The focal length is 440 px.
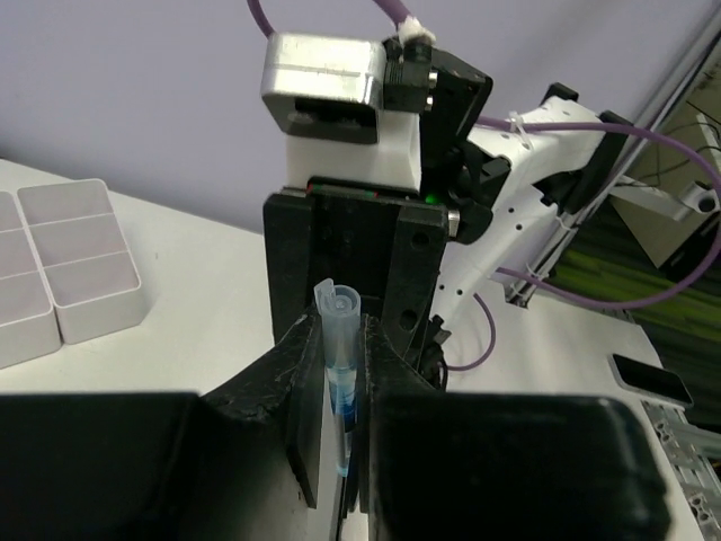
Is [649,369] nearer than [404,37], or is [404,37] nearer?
[404,37]

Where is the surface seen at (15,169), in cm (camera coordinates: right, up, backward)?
(-58.1, 17.6, -73.5)

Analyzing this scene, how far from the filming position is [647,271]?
3024mm

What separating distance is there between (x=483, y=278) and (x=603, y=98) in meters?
0.339

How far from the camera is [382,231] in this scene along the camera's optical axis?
18.7 cm

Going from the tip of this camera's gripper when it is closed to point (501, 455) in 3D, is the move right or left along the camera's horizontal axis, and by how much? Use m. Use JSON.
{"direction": "right", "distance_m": 0.016}

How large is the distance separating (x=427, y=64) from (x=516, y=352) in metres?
0.689

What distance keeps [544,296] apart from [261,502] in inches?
36.71

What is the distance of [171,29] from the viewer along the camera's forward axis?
629mm

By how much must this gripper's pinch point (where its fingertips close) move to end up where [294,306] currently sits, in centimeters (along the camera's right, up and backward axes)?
(-2.2, 0.3, -3.8)

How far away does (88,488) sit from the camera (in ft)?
0.097

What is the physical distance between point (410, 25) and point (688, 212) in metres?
0.780

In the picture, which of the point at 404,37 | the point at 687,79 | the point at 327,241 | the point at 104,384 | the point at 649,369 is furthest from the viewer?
the point at 649,369

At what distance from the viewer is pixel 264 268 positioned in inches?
28.95

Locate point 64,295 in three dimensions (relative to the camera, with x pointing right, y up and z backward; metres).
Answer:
(-0.362, -0.026, -0.536)

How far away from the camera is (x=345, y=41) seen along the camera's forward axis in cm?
14.8

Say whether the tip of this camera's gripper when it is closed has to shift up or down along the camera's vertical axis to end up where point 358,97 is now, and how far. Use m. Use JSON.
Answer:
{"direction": "up", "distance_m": 0.076}

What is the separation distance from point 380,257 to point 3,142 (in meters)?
0.894

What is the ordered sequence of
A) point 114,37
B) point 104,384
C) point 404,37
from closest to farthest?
point 404,37 → point 104,384 → point 114,37

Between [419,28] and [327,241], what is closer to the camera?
[419,28]

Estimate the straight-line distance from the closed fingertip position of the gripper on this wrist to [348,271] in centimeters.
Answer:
5.3

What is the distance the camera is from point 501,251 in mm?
503

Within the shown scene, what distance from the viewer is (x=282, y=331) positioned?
189 mm

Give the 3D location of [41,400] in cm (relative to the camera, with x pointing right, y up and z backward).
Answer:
(-2.4, -1.0, -3.3)

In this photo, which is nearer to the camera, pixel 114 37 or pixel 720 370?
pixel 114 37

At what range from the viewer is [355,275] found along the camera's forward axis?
20.0 cm

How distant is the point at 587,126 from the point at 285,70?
1.148ft
